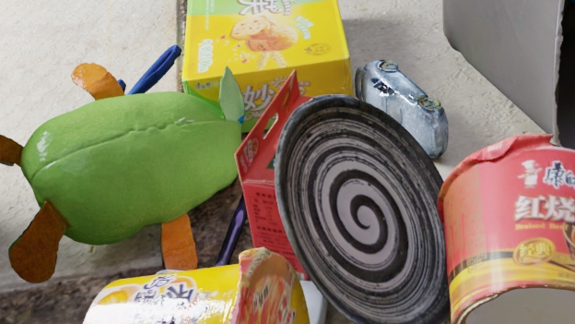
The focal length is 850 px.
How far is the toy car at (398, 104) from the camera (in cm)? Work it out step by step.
Edges: (356, 70), (447, 145)
Physical size ≈ 10.5 cm
Size in pixels = √((447 − 356)² + (145 − 70)²) = 118 px
Depth = focal length × physical size / size in pixels = 850 × 10.5 / 118 = 75.6 cm
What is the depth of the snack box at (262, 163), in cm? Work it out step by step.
Edges: (296, 72), (295, 271)
Physical size ≈ 15.0 cm
Size in pixels = √((296 − 295)² + (271 − 72)²) = 199 px
Depth = focal length × physical size / size in pixels = 850 × 15.0 / 199 = 64.1 cm
